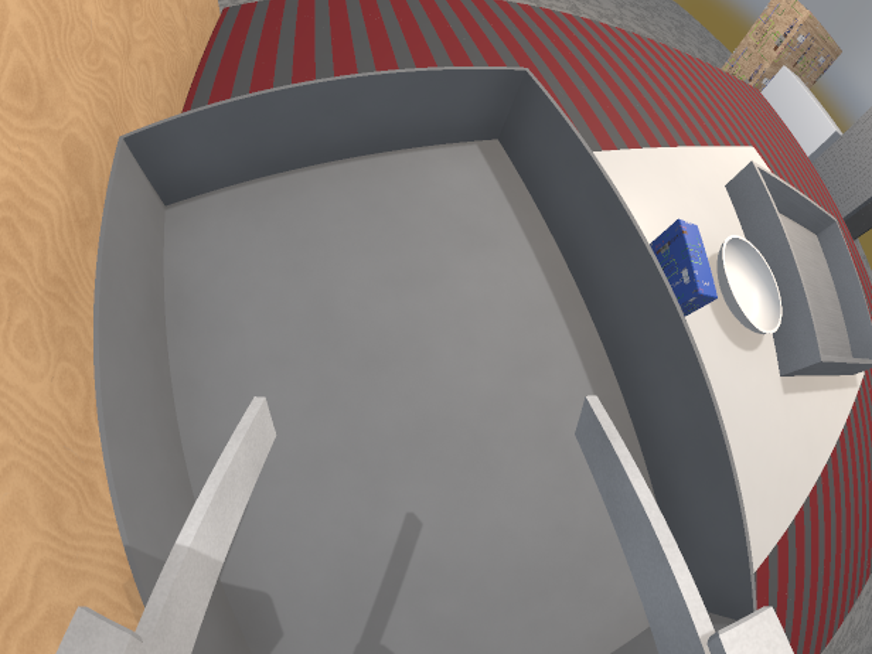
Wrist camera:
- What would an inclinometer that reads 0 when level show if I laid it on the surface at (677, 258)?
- 90 degrees
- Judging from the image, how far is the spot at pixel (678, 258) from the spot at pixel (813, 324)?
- 19 centimeters
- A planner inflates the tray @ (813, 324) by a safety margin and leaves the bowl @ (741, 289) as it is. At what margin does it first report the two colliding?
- 1 centimeter
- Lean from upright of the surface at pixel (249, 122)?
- 0 degrees
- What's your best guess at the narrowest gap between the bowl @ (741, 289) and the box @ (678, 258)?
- 4 centimeters
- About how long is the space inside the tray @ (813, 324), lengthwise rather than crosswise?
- 27 centimeters
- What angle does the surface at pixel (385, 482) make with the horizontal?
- 0 degrees
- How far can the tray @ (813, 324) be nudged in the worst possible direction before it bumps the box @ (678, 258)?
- 15 centimeters
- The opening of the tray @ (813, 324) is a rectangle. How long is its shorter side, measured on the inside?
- 23 centimeters
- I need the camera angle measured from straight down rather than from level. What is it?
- 21 degrees
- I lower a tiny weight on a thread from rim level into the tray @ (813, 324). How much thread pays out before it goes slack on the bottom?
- 5 centimeters
